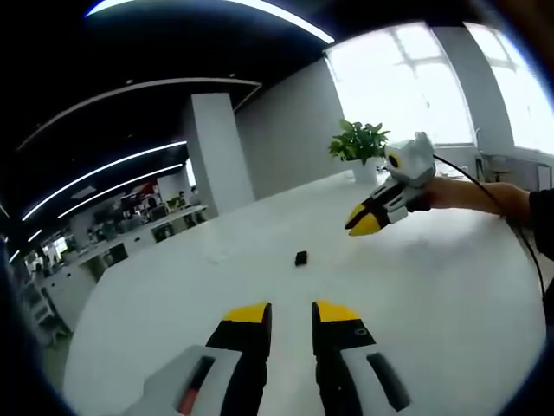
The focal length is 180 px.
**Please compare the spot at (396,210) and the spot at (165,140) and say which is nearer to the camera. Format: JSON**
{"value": "spot at (396,210)"}

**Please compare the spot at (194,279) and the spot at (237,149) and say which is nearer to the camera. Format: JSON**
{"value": "spot at (194,279)"}

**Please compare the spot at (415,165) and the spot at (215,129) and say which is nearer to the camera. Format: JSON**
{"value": "spot at (415,165)"}

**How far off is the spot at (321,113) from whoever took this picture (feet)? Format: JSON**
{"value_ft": 7.8}

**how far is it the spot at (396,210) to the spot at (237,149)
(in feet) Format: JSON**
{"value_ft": 10.3}

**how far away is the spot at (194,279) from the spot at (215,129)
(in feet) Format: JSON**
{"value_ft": 9.8}

